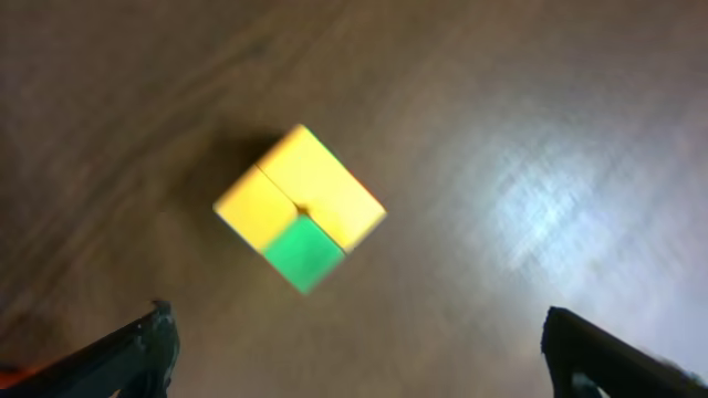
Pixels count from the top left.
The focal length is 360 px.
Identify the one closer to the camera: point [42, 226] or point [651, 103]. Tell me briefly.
Should be point [42, 226].
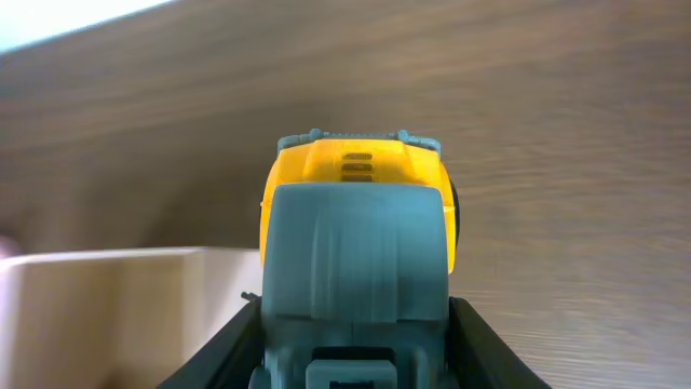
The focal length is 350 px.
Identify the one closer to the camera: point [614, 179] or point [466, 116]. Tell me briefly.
Should be point [614, 179].
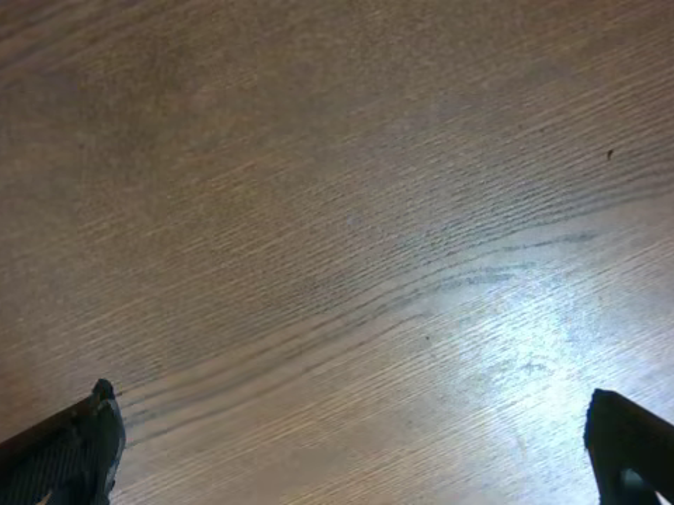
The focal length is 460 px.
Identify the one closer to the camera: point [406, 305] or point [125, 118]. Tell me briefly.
Should be point [125, 118].
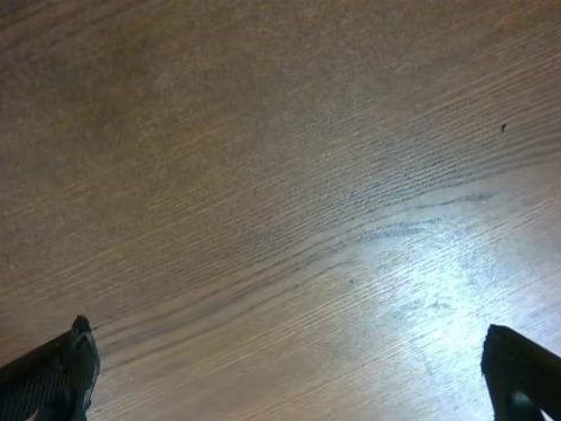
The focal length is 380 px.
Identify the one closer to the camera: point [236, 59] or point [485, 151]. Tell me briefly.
Should be point [236, 59].
